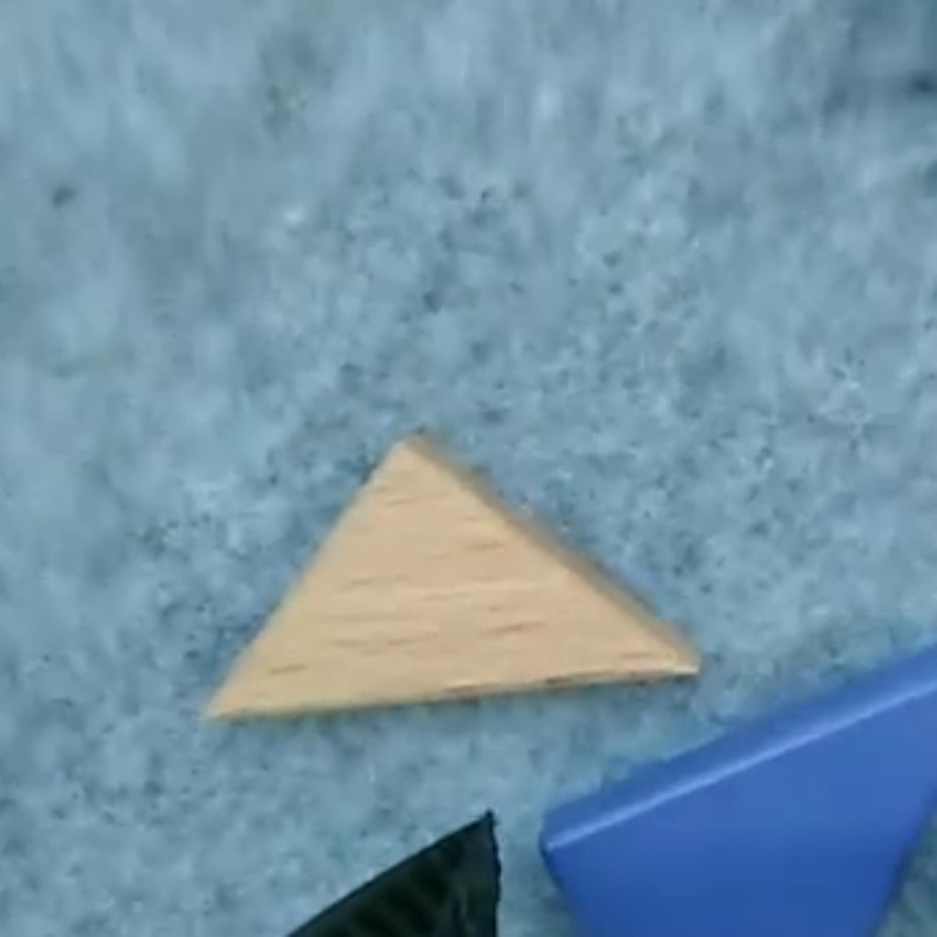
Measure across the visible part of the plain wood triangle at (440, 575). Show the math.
Actual span ~ 2.4 cm
Edges: (427, 441), (453, 697)
Span in pixels = sqrt((453 - 427)**2 + (697 - 441)**2) = 257 px
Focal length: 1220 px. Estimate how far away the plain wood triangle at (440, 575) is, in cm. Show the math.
Distance from the camera = focal length * actual span / span in pixels = 1220 * 2.4 / 257 = 11.4 cm
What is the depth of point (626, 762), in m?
0.124
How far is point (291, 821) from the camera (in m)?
0.130
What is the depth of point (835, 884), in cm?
11.6
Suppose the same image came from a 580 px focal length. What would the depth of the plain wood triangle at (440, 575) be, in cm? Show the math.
Distance from the camera = focal length * actual span / span in pixels = 580 * 2.4 / 257 = 5.4 cm
